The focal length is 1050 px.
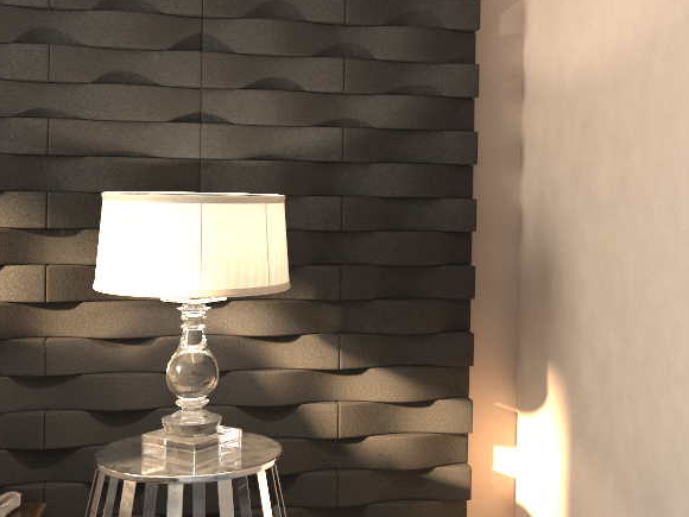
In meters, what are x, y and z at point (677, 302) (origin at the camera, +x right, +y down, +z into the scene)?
(0.67, 0.09, 2.06)

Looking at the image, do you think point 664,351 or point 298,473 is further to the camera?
point 298,473

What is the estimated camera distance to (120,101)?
290cm

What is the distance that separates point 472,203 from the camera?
3.06 m

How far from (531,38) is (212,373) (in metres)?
1.36

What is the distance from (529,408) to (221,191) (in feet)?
3.59

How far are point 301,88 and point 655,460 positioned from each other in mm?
1448

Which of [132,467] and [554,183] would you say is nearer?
[132,467]

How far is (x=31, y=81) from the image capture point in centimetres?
291

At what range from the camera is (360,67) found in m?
2.99

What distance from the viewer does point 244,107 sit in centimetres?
296

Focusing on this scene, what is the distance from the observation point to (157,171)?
2.95m

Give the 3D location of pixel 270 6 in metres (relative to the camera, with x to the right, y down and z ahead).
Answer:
(-0.21, -0.72, 2.98)

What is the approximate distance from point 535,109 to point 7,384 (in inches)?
65.1

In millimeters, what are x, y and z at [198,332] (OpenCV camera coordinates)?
(-348, 176, 2590)

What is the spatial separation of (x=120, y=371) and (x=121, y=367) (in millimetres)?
11

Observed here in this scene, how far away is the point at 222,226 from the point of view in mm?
2391

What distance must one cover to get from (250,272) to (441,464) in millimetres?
1044

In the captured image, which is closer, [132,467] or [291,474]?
[132,467]

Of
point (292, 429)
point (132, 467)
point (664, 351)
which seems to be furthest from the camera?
point (292, 429)

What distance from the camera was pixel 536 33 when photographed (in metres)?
3.00

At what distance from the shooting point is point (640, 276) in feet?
7.37

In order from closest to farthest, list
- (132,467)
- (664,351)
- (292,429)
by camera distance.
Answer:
(664,351)
(132,467)
(292,429)
